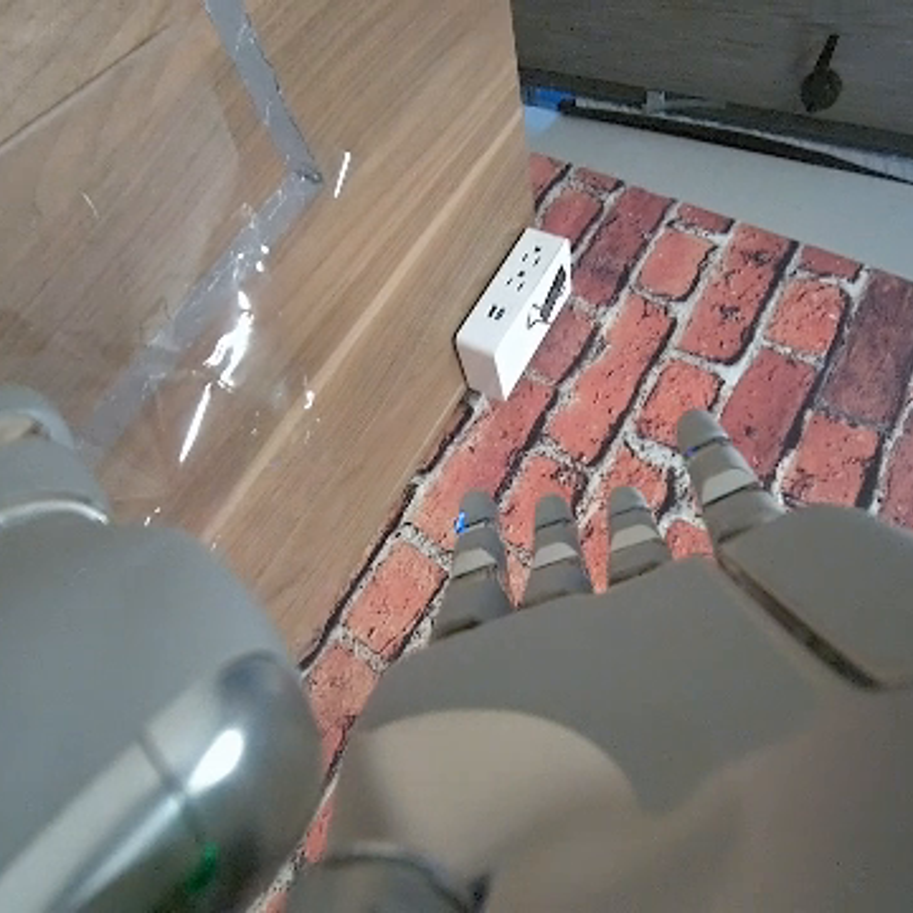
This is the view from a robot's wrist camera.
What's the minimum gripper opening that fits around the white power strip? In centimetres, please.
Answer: 7.3 cm
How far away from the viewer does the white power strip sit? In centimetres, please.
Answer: 51.4 cm
